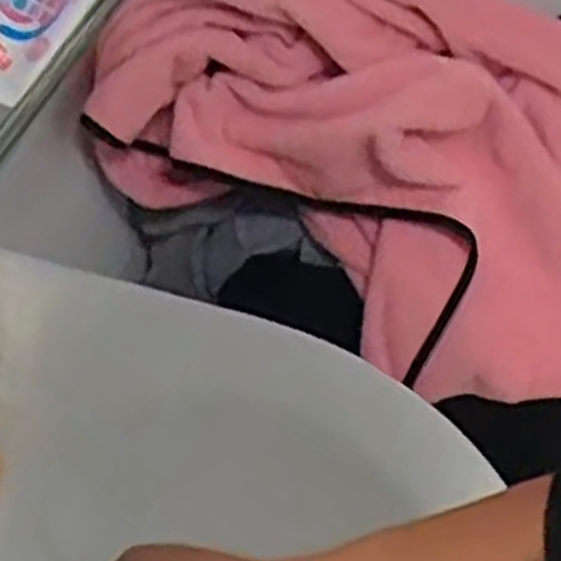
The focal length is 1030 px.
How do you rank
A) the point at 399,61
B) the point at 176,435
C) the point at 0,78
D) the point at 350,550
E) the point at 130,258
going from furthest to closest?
the point at 130,258 → the point at 399,61 → the point at 176,435 → the point at 0,78 → the point at 350,550

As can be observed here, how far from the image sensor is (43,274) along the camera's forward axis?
59.5 centimetres

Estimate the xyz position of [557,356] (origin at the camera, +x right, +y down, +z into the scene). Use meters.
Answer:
(0.189, 0.052, 0.691)

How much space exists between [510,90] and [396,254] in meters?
0.134

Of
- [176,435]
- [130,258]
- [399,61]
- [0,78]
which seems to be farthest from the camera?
[130,258]

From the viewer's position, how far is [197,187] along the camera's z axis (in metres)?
0.734

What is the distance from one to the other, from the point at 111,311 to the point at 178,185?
18.3 centimetres

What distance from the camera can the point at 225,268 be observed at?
0.805m

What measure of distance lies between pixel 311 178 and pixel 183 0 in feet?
0.458

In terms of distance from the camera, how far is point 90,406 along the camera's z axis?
55.1 cm

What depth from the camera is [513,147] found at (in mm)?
666

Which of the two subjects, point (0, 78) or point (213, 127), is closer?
point (0, 78)

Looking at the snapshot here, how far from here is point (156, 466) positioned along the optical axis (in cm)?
54.4

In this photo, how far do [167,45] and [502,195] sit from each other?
0.239m

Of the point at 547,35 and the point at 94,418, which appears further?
the point at 547,35

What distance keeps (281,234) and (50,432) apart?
10.94 inches

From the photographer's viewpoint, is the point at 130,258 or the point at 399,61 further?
the point at 130,258

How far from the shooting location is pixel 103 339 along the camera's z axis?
1.856 feet

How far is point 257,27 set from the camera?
0.656m

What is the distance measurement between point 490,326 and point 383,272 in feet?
0.267

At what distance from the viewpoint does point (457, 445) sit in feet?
1.774

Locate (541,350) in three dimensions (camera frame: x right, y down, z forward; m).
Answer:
(0.177, 0.047, 0.691)

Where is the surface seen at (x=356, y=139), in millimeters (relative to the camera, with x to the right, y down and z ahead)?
(49, -91, 665)
